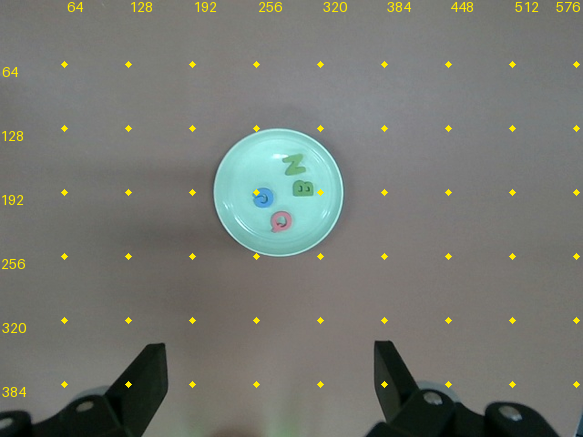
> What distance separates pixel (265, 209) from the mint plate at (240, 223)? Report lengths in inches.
1.8 inches
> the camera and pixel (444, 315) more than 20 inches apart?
yep
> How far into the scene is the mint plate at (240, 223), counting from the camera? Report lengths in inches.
22.2 inches
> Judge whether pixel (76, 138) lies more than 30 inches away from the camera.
nope
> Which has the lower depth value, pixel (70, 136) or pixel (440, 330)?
pixel (70, 136)
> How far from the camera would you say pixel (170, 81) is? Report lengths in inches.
20.5 inches
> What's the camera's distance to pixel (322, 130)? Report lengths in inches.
21.3 inches
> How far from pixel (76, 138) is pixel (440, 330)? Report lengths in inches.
26.8 inches
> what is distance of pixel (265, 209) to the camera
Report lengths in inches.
22.2 inches
